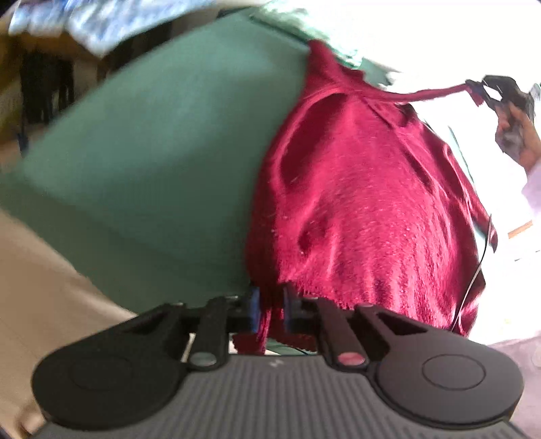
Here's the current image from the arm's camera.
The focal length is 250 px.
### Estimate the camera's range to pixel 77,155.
15.2 cm

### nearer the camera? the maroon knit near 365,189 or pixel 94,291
pixel 94,291

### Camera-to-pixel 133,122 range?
18.9 cm

